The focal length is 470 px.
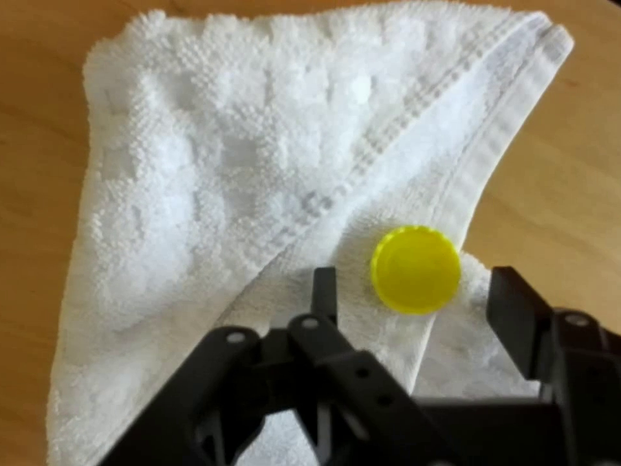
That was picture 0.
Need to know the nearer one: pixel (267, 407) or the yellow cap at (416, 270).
pixel (267, 407)

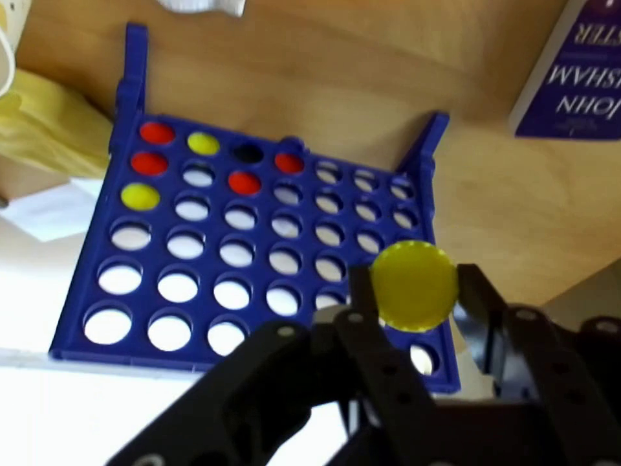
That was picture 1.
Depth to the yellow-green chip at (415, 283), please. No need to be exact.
160 millimeters

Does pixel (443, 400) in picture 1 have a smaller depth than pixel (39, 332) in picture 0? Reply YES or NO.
YES

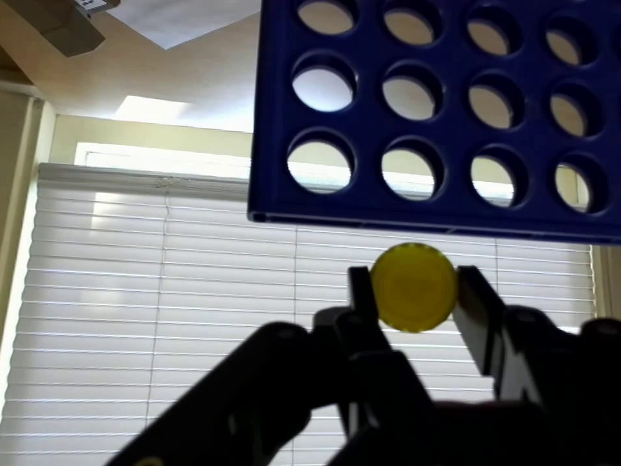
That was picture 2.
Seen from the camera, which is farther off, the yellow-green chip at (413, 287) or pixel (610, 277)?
pixel (610, 277)

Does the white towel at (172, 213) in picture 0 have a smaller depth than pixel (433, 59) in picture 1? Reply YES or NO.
YES

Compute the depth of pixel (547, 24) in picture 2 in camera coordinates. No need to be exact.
194 millimeters

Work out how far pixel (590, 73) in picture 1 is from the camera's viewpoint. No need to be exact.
350 millimeters

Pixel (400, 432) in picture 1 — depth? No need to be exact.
77 millimeters

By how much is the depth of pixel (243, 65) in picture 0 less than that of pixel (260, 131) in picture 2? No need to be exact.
47 millimeters

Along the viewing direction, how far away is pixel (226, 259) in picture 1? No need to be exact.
326 millimeters

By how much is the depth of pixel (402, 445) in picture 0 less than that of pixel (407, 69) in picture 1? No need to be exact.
308 millimeters

